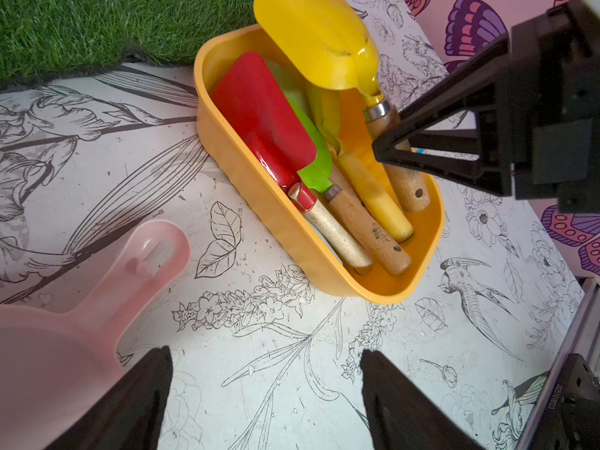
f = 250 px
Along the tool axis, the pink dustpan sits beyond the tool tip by 0.025 metres.
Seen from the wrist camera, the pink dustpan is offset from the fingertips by 0.134 metres left.
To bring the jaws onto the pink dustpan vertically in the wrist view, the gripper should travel 0.039 metres down.
